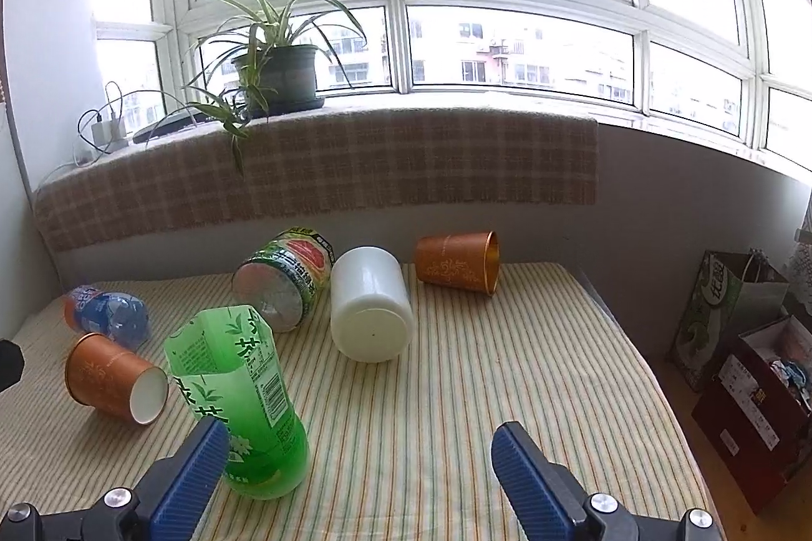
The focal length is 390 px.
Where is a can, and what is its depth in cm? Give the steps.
Position in the image: (282, 280)
Endpoints: (256, 251), (316, 297)
Apparent span = sqrt((316 - 256)**2 + (297 - 251)**2) = 76 px
Physical span ~ 7.3 cm
Distance from the camera = focal length * physical span / apparent span = 390 * 7.3 / 76 = 37.5 cm
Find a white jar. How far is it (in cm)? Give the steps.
Position in the image: (372, 322)
Endpoints: (332, 304), (410, 304)
Apparent span = 410 - 332 = 78 px
Physical span ~ 6.4 cm
Distance from the camera = focal length * physical span / apparent span = 390 * 6.4 / 78 = 32.0 cm
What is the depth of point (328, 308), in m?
0.422
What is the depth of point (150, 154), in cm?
46.7
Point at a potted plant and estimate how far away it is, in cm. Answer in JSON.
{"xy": [254, 43], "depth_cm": 40.6}
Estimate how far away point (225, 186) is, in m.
0.492
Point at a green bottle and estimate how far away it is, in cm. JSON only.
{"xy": [223, 356], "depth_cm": 22.9}
